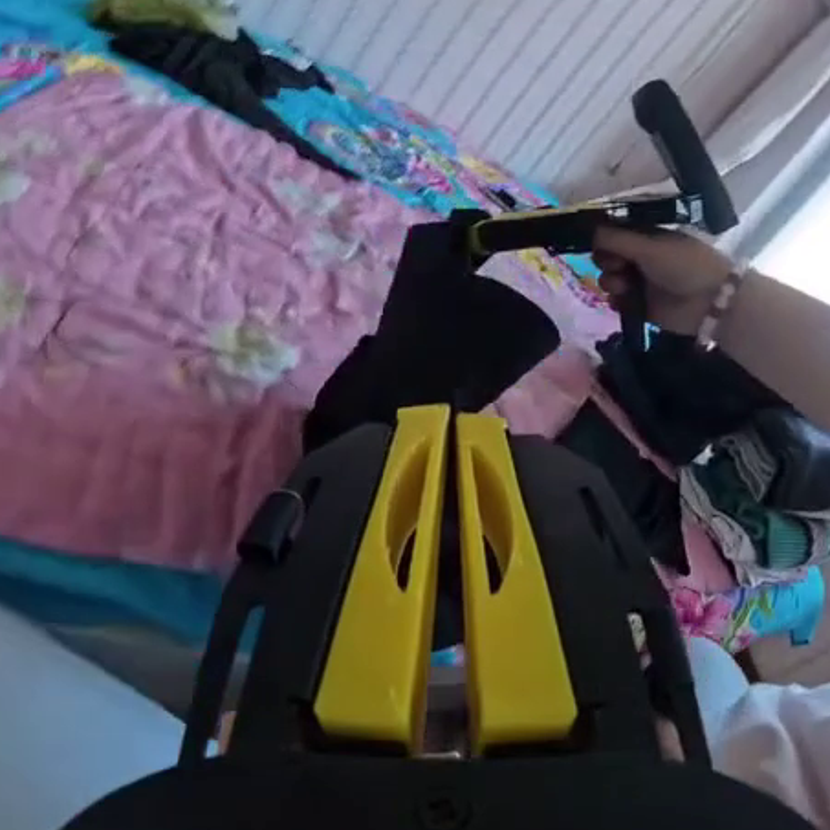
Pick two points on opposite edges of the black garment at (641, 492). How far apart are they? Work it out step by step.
Real size ≈ 29.4 cm
Opposite edges: (578, 414), (684, 545)
Size in pixels = √((684 - 578)² + (545 - 414)²) = 169 px
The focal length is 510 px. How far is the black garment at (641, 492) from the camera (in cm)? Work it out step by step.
Depth = focal length · real size / size in pixels = 510 · 29.4 / 169 = 88.7 cm
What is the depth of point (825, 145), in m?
2.06
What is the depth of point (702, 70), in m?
2.16
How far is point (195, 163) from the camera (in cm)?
69.5
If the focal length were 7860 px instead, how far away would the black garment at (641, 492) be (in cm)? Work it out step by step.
Depth = focal length · real size / size in pixels = 7860 · 29.4 / 169 = 1367.4 cm
